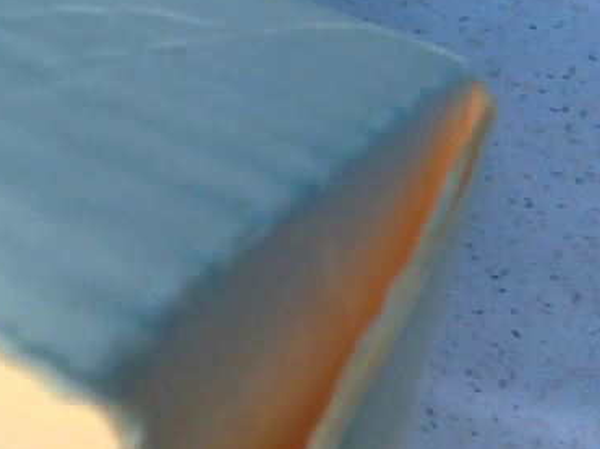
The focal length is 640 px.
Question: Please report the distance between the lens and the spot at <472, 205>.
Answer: It's roughly 21.4cm from the lens.

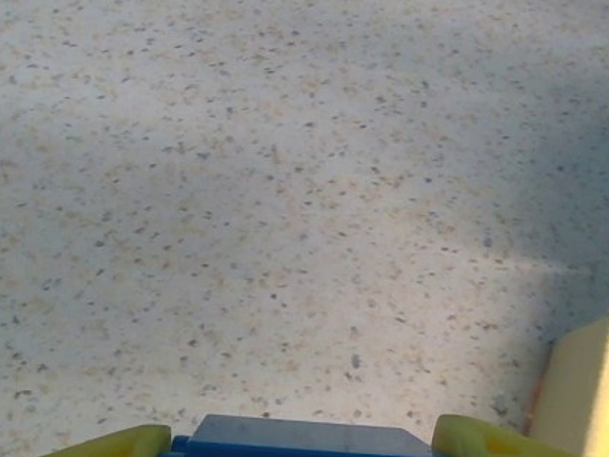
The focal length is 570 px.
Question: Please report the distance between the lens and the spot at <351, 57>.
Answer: It's roughly 27.7cm from the lens.

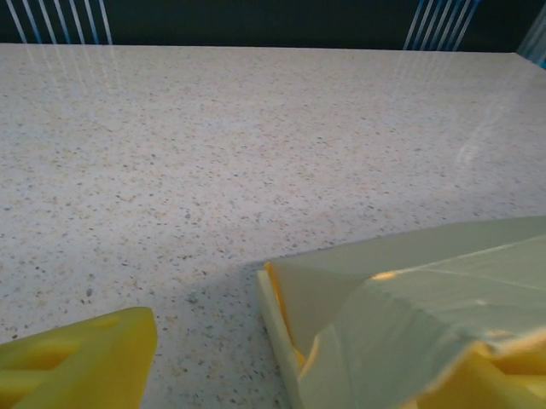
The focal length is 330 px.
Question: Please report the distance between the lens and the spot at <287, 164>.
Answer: It's roughly 31.8cm from the lens.

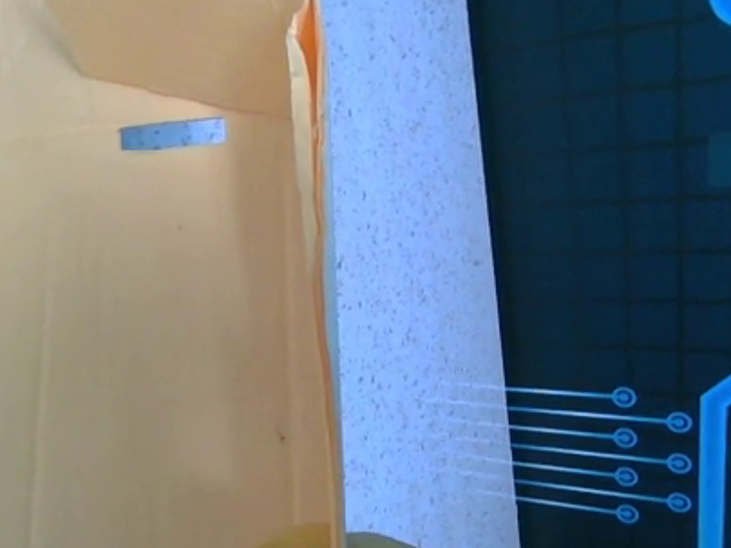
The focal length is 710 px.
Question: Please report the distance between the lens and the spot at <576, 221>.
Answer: It's roughly 51.9cm from the lens.

